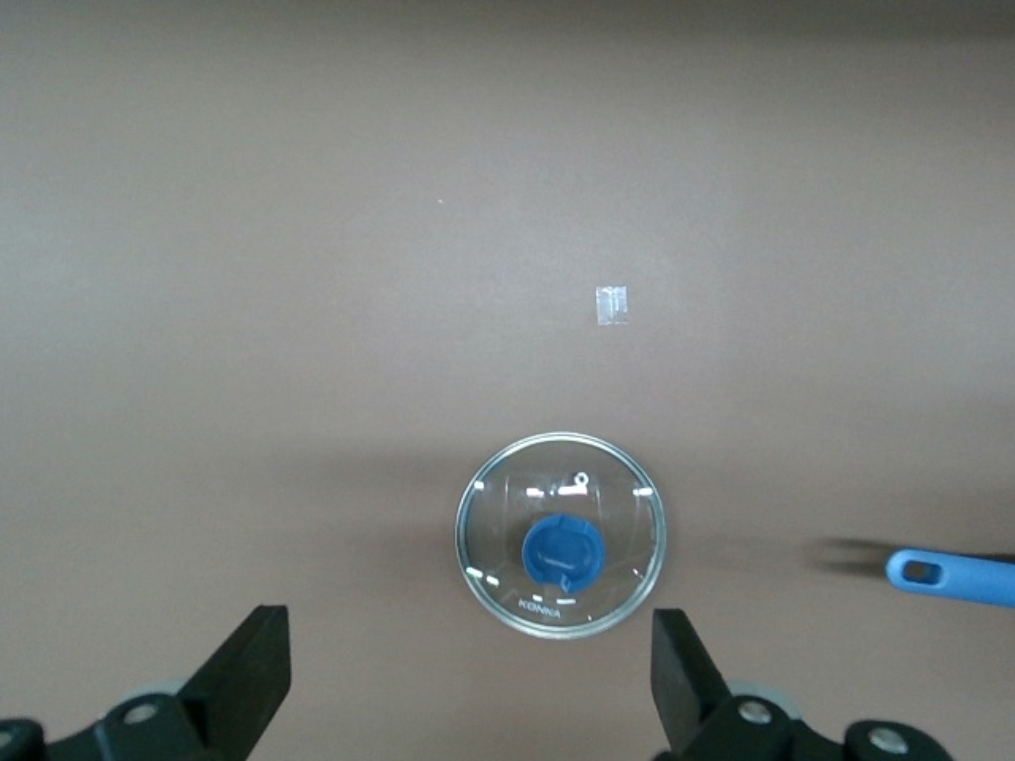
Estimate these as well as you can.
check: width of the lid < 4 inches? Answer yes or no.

No

